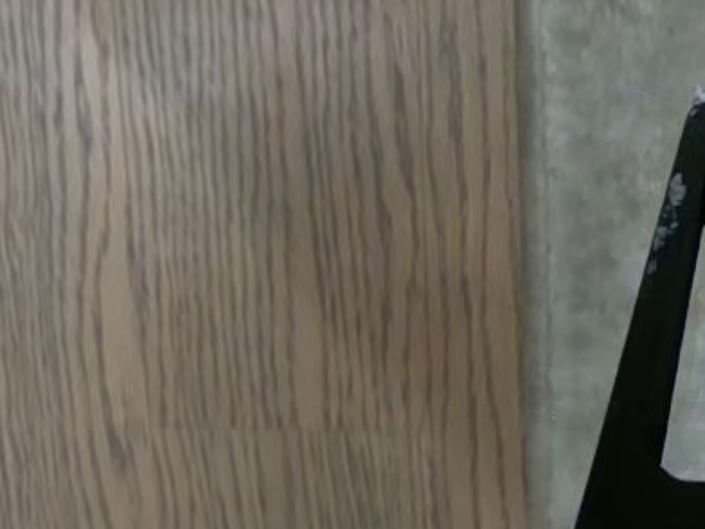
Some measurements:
Input: what depth is the spot at pixel (67, 515) at
Output: Around 606 millimeters.
Input: Distance to the spot at pixel (89, 472) exceeds distance to the spot at pixel (434, 218) by how much?
Output: The spot at pixel (89, 472) is farther by 88 millimeters.
Input: How far does the spot at pixel (26, 150) lie from the point of view of this shot?
Output: 548 millimeters, roughly.
Input: Next, the distance between the spot at pixel (123, 407) and the spot at pixel (452, 27).
Output: roughly 234 millimeters
Input: Which one is closer up, the spot at pixel (123, 407) or the spot at pixel (452, 27)?
Output: The spot at pixel (452, 27) is in front.
Input: Does the spot at pixel (173, 492) sit beyond the 300 millimeters mark from the camera? Reply YES or NO.
Output: YES
Input: If you measured straight from the spot at pixel (89, 472) to the spot at pixel (67, 515) with a ruler, what would you get?
Output: Approximately 25 millimeters.
Input: Distance, the spot at pixel (173, 492) to the spot at pixel (26, 150)?
Output: About 168 millimeters apart.
